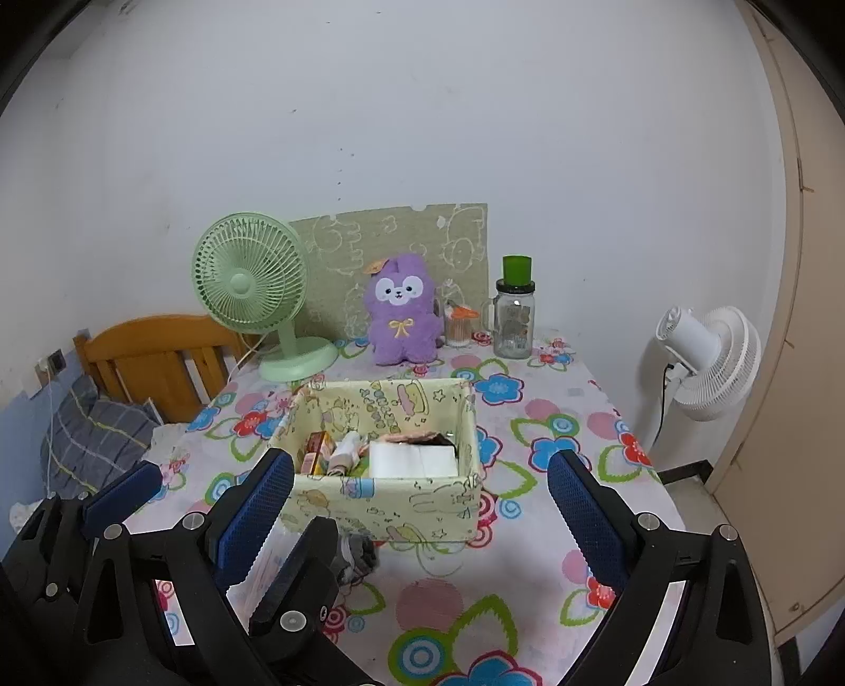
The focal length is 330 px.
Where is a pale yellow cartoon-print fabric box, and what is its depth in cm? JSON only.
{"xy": [432, 511], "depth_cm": 24.9}
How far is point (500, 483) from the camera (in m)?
0.341
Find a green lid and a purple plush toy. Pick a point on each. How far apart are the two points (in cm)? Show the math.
Green lid: pixel (515, 265), depth ≈ 52.2 cm
Purple plush toy: pixel (406, 327), depth ≈ 58.4 cm
Gap in the image plane ≈ 21.2 cm
Depth gap = 58.4 - 52.2 = 6.2 cm
Straight-line distance = sqrt(gap in the image plane^2 + depth gap^2) = sqrt(21.2^2 + 6.2^2) = 22.1 cm
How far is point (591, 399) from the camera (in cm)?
45.8
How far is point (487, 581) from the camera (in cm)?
23.7
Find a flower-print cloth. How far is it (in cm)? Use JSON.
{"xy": [503, 608], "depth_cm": 21.1}
